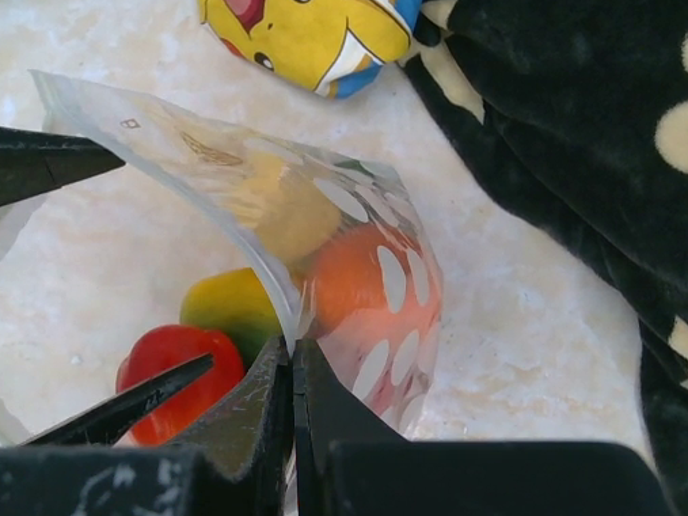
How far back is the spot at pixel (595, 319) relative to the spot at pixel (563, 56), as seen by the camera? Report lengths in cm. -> 8.7
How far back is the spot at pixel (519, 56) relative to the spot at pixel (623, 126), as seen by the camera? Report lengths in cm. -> 4.8
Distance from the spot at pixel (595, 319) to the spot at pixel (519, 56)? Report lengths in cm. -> 20.0
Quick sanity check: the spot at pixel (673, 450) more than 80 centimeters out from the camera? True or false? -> False.
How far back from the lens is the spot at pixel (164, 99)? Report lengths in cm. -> 41.0
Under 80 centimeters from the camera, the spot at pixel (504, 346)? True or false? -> True.
